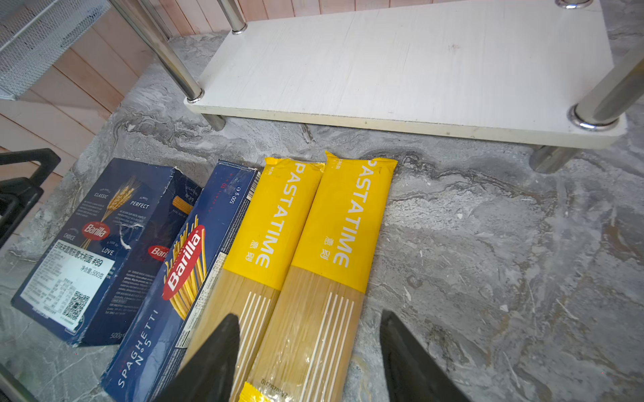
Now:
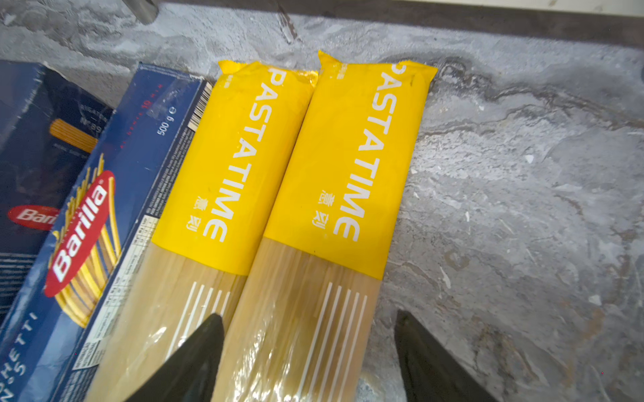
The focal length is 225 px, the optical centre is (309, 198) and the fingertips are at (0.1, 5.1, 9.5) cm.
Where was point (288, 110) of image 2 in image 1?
[306, 187]
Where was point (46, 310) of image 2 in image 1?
[164, 308]
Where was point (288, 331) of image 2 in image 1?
[305, 323]
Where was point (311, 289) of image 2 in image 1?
[319, 296]
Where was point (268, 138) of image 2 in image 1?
[294, 205]
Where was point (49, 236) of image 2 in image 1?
[162, 264]
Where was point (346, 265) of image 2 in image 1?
[341, 282]
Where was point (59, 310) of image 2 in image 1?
[171, 308]
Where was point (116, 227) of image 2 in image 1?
[205, 258]
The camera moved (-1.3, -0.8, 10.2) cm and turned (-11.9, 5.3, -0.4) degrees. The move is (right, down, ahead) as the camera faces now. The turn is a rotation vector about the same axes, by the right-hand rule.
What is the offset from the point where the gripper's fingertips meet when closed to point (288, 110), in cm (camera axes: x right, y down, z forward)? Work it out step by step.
Same point in image 1: (306, 187)
Lens distortion: small, but non-square pixels can throw off triangulation
Estimated depth ≈ 17.0 cm
Right of the camera ≈ -1.6 cm
Down from the camera ≈ -6.2 cm
Offset = (right, down, depth) - fingertips = (-1.6, -6.2, 17.0) - (0.1, 5.1, 9.5) = (-1.7, -11.3, 7.5) cm
Between the fingers? no
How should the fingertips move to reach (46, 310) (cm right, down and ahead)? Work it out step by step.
Same point in image 1: (164, 308)
Lens distortion: small
With the camera's turn undone = (164, 308) rotated by (11.9, -5.3, 0.4) degrees = (145, 259)
Disparity in x = 145 - 46 = 99 px
Pixels from centre = 145 - 309 = -164 px
Depth = (focal length · move right - pixels from centre · move ahead) / disparity = (225 · (-1.3) - (-164) · 10.2) / 99 = (-292.5 - (-1672.8)) / 99 = 1380.3 / 99 = 13.9 cm
Right of the camera ≈ -16.2 cm
Down from the camera ≈ 6.5 cm
Offset = (right, down, depth) - fingertips = (-16.2, 6.5, 13.9) - (0.1, 5.1, 9.5) = (-16.3, 1.4, 4.4) cm
Between the fingers? no
